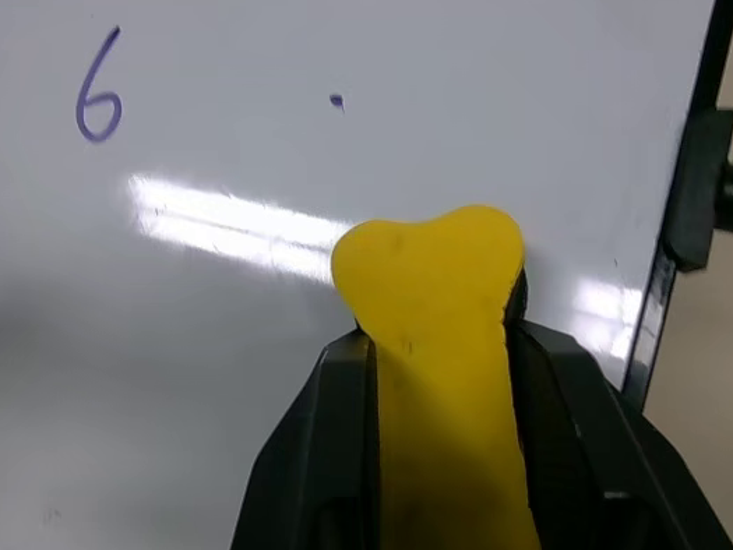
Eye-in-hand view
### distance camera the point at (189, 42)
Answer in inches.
5.3 inches

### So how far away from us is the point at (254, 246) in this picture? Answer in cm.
12.1 centimetres

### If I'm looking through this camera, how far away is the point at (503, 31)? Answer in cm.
12.1 centimetres

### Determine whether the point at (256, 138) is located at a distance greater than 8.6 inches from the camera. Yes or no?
no

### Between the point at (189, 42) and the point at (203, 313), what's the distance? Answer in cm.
6.6 centimetres

